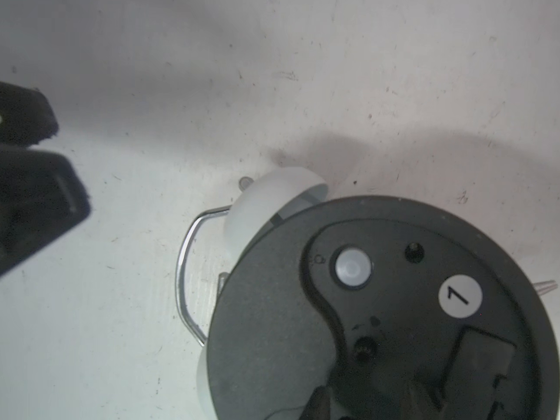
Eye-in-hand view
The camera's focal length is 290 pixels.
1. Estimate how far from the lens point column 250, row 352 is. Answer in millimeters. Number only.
98
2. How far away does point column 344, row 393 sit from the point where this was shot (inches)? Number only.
3.4
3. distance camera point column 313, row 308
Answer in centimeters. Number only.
8.9
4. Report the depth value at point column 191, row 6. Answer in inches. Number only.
6.5
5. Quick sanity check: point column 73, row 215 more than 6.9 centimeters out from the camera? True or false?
True.
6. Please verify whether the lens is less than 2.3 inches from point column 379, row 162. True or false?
False.
